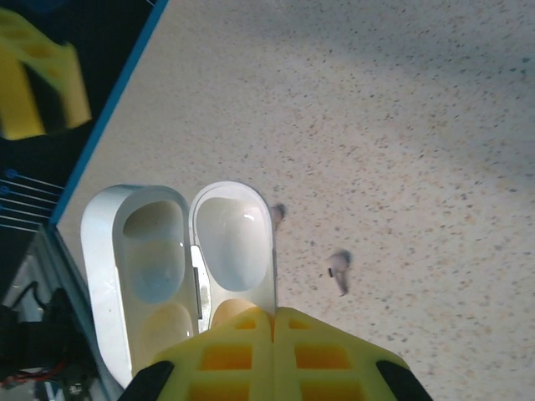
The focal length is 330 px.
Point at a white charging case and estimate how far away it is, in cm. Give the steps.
Pixel: (173, 269)
Edge pixels: (90, 291), (275, 261)
Size in the image = sqrt((275 - 90)**2 + (291 - 261)**2) = 187 px
Real size ~ 4.7 cm
Distance from the camera = focal length * real size / size in the image = 330 * 4.7 / 187 = 8.3 cm
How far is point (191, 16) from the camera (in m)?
0.54
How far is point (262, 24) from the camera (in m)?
0.42
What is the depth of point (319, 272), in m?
0.28
